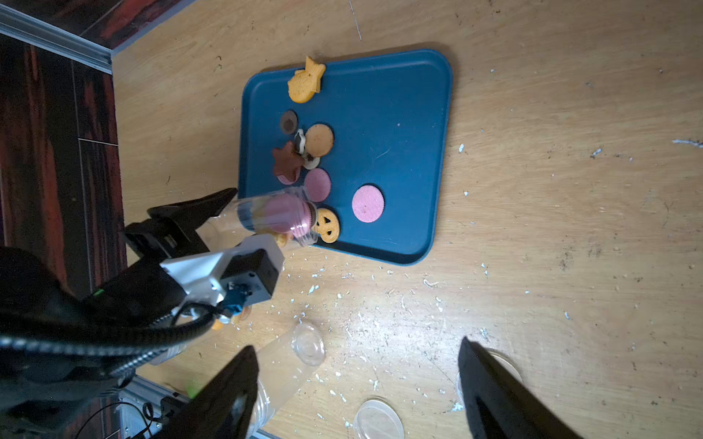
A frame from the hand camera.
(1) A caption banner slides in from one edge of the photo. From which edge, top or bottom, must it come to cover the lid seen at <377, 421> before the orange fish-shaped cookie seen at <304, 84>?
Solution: bottom
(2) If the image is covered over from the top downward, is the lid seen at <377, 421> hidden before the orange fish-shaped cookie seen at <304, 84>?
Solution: no
